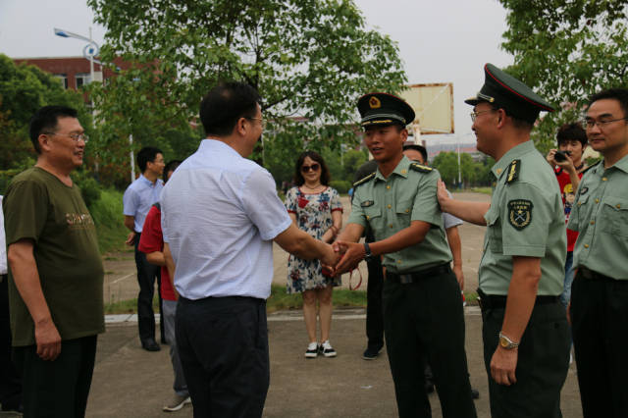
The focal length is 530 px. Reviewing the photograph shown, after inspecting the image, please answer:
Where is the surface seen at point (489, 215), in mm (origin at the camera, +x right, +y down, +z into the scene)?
(852, 31, 2590)

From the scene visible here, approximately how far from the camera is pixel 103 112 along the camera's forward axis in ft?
26.8

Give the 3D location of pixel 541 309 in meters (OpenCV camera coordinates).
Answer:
(1.03, 0.46, 2.42)

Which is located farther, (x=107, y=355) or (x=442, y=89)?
(x=442, y=89)

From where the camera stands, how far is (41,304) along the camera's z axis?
2.83 m

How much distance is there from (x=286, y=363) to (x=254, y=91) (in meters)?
3.62

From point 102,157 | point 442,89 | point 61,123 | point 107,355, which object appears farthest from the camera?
point 442,89

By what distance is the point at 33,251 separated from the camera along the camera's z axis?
292 cm

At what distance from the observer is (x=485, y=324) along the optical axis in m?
2.63

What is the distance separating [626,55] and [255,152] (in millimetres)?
6306

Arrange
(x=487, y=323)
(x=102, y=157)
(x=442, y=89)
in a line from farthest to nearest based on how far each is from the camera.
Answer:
(x=442, y=89) → (x=102, y=157) → (x=487, y=323)

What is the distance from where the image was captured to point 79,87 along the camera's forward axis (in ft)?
28.4

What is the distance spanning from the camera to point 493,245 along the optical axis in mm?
2578

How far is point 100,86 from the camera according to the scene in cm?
827

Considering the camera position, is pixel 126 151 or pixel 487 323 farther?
pixel 126 151

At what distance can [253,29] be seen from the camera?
834 cm

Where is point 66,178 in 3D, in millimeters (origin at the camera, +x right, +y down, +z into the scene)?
(-1494, -186, 3211)

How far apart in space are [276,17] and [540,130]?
234 inches

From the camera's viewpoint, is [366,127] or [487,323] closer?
[487,323]

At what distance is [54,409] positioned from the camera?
9.34 ft

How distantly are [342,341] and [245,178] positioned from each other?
4.15 meters

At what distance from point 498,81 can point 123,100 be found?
6610 mm

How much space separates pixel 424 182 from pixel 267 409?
91.0 inches
